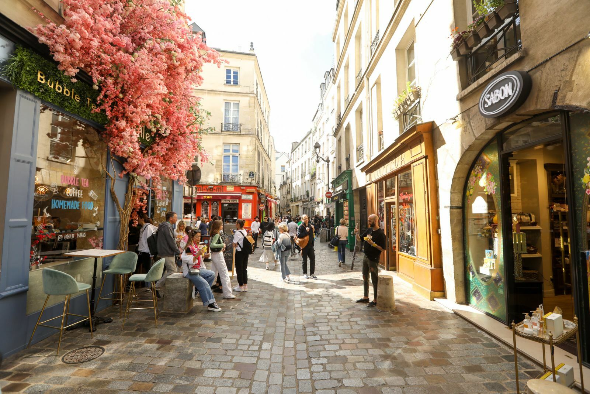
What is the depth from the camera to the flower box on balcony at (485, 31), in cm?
460.9
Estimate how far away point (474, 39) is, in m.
4.824
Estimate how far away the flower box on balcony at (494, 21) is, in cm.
434.4
